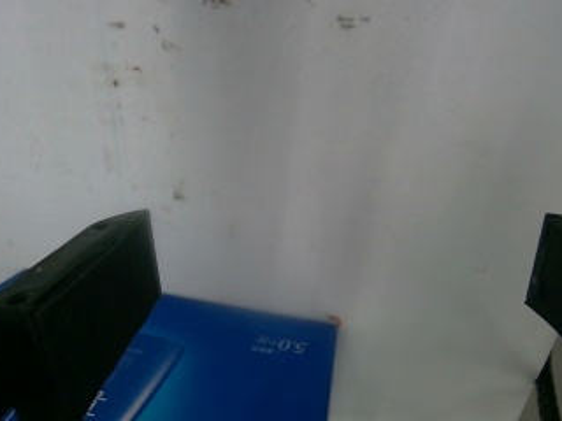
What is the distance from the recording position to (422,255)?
234 mm

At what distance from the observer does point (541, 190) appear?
0.669ft

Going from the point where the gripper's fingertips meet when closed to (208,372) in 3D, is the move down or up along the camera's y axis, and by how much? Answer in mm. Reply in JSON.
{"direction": "down", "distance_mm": 88}

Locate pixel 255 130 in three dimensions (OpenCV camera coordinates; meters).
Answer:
(-0.014, -0.047, 0.224)

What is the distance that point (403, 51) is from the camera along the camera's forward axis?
191mm

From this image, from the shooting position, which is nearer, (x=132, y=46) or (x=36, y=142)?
(x=132, y=46)

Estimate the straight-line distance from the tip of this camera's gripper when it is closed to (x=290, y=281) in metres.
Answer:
0.15

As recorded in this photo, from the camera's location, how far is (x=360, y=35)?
0.19 metres

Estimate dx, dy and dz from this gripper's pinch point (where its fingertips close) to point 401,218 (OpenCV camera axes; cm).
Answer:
(5.6, -0.3, 11.4)

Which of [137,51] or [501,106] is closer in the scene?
[501,106]

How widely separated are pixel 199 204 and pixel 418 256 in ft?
0.47

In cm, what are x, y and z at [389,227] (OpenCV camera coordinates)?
(6.7, 1.0, 23.1)

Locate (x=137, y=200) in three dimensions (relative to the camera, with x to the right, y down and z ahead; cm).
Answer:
(-9.5, -0.6, 26.0)

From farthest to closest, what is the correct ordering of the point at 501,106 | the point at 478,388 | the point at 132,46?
the point at 478,388, the point at 132,46, the point at 501,106

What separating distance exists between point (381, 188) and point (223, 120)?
0.10 meters

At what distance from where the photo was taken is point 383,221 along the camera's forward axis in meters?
0.23

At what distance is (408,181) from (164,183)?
152 millimetres

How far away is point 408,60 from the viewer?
0.19 meters

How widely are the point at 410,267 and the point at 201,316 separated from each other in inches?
5.72

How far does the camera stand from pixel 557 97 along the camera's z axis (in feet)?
0.61

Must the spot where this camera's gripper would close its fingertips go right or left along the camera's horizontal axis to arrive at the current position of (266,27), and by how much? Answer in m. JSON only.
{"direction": "left", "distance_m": 0.024}

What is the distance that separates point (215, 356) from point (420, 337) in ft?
0.46

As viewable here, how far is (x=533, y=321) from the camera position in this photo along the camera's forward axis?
0.778 feet

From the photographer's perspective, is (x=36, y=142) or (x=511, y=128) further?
(x=36, y=142)

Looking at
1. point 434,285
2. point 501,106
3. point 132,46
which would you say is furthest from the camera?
point 434,285

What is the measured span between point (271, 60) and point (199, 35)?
41mm

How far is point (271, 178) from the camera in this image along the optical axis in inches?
9.20
